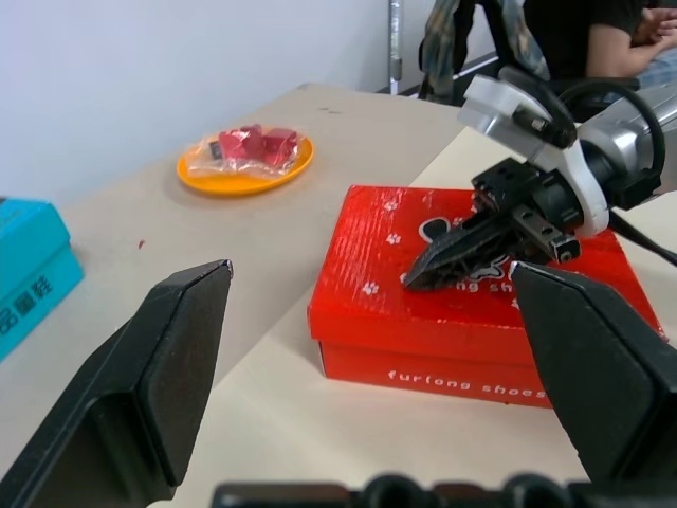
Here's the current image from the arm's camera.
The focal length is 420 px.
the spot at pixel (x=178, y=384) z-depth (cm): 7
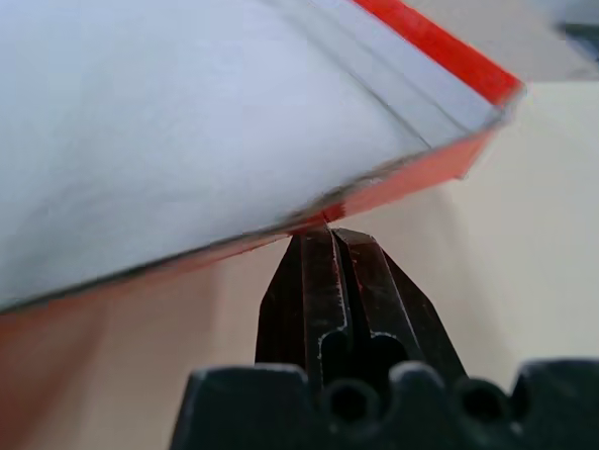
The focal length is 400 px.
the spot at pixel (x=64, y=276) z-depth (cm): 12
